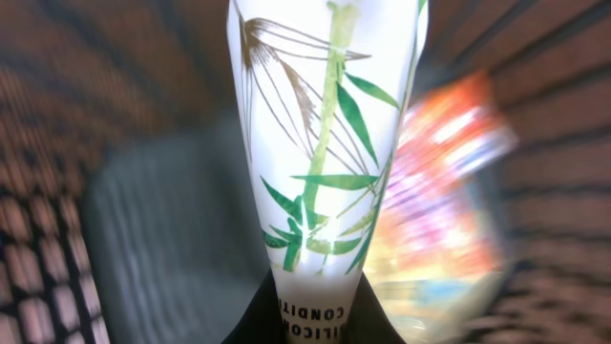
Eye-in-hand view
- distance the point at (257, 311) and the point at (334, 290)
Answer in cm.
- 1.6 centimetres
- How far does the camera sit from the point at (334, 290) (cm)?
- 6.5 centimetres
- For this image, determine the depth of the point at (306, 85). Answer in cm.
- 6.1 centimetres
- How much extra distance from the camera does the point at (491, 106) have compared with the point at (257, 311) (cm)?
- 20.3 centimetres
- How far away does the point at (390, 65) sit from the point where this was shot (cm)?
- 6.4 centimetres
